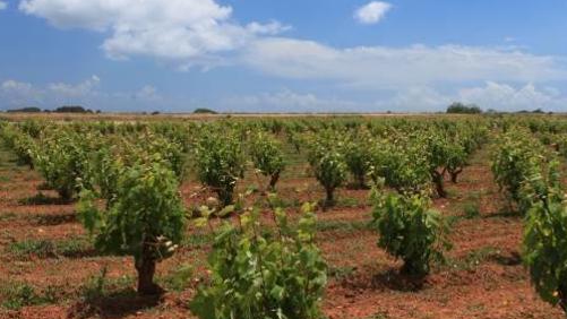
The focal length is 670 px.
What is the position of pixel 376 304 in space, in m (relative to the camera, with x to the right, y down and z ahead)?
(1.34, 2.09, 9.72)

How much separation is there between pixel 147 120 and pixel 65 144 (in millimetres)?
42941

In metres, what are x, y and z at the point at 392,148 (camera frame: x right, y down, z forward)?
(3.13, -0.31, 19.13)

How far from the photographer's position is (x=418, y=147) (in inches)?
731

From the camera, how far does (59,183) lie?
764 inches

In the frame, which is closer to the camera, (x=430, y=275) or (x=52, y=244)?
(x=430, y=275)

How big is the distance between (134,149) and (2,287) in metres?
3.91

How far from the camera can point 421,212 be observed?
10358 mm

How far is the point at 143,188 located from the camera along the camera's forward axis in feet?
32.3

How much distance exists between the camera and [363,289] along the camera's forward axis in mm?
10422

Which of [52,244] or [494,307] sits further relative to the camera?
[52,244]

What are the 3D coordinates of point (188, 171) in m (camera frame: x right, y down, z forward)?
(-3.54, 0.43, 25.47)

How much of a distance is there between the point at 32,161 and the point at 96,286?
624 inches

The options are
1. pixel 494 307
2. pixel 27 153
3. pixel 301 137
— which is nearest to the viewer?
pixel 494 307

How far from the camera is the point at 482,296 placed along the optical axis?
9876 millimetres

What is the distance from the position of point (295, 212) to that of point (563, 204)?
10.2 m

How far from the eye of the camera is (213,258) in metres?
6.06

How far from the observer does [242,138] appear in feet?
110

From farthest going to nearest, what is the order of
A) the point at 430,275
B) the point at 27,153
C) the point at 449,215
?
the point at 27,153 > the point at 449,215 > the point at 430,275

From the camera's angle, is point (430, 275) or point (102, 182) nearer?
point (430, 275)

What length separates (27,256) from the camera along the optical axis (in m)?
13.0

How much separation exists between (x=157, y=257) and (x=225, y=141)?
10741 millimetres

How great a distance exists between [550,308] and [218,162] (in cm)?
1164
